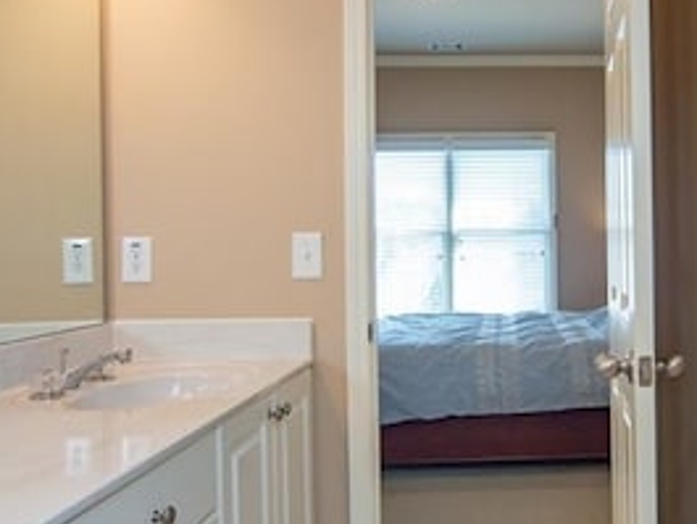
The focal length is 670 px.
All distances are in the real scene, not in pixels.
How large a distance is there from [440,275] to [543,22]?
7.59 ft

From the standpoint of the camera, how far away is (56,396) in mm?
1747

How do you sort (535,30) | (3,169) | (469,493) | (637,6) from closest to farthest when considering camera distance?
1. (637,6)
2. (3,169)
3. (469,493)
4. (535,30)

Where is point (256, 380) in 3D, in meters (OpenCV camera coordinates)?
(-0.19, 0.28, 1.75)

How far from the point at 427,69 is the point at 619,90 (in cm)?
467

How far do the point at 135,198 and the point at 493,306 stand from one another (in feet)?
13.6

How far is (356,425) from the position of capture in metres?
2.06

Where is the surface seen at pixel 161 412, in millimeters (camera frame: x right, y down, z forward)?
(-331, 287, 1455)

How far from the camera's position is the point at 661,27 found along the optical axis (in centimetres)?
173

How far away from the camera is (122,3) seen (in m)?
2.19

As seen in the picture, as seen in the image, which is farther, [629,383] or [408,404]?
[408,404]

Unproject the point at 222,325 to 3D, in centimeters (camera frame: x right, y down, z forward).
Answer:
(-33, 18, 214)

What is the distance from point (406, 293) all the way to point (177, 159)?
398cm

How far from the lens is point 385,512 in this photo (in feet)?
10.6

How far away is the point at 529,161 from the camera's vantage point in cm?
577

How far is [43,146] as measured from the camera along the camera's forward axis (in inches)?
79.1

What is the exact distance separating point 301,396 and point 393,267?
4.06 m

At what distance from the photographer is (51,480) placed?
1.08 meters

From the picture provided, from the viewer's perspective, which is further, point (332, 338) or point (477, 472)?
point (477, 472)

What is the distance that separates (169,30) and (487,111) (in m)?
4.11

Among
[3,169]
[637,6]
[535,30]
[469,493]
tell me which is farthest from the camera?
[535,30]

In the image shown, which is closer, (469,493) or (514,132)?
(469,493)

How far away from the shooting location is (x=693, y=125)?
141 cm
